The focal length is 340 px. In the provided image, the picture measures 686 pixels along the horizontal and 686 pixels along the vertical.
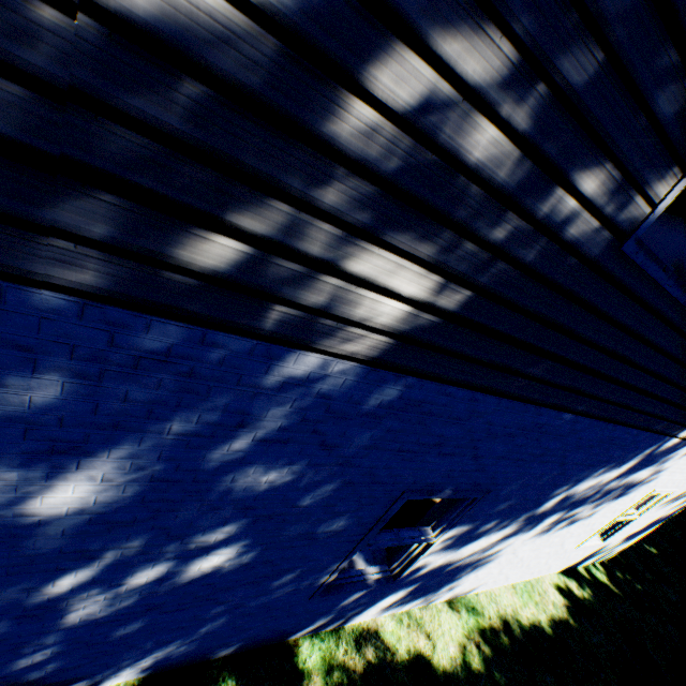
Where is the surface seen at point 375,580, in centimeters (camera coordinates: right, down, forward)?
(33, 240, 347)

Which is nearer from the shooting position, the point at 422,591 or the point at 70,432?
the point at 70,432

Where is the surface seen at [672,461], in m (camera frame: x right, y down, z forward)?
(4.25, 1.53, 4.42)

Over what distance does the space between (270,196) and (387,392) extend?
108 cm

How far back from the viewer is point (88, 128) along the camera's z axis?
2.64 feet

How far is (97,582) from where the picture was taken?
6.18 ft

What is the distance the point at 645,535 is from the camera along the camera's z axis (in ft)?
31.4

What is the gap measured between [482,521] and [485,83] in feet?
11.8

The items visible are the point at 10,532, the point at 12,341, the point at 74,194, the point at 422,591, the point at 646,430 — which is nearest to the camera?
the point at 74,194

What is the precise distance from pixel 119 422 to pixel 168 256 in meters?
0.72

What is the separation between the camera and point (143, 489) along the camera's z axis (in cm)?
157

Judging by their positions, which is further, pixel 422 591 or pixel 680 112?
pixel 422 591

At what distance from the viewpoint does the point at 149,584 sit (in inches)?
81.5

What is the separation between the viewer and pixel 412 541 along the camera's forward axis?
306 cm

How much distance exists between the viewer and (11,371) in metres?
1.07

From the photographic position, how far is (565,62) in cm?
107

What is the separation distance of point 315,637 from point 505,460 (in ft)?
9.72

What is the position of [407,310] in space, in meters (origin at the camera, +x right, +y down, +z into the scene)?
(0.27, -0.14, 1.45)

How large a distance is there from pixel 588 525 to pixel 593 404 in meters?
3.72

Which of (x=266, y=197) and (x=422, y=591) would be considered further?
(x=422, y=591)

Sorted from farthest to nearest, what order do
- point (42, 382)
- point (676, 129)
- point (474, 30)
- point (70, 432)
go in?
1. point (676, 129)
2. point (70, 432)
3. point (42, 382)
4. point (474, 30)

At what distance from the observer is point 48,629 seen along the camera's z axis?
6.57 feet

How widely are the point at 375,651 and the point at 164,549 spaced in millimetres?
3389
